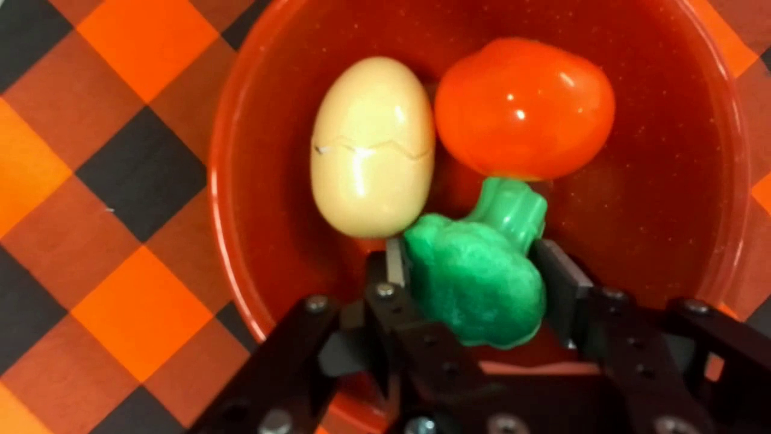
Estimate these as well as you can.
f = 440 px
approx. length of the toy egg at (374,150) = 6.3 cm.
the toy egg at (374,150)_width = 4.3 cm.
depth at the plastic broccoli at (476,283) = 14.4 cm.
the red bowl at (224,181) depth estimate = 14.6 cm.
